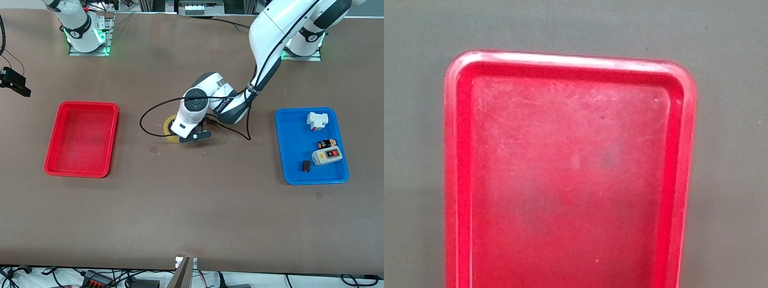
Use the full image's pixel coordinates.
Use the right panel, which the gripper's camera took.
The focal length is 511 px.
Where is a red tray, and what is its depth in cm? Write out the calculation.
Location: (559, 62)
Endpoints: (445, 197), (686, 210)
Apparent size = sqrt((686 - 445)^2 + (210 - 197)^2) = 241 px
Actual size ≈ 26.5 cm
Distance from the camera = focal length * actual size / apparent size = 511 * 26.5 / 241 = 56.2 cm
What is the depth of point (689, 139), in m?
0.547
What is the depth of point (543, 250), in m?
0.598
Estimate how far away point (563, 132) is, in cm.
56.8
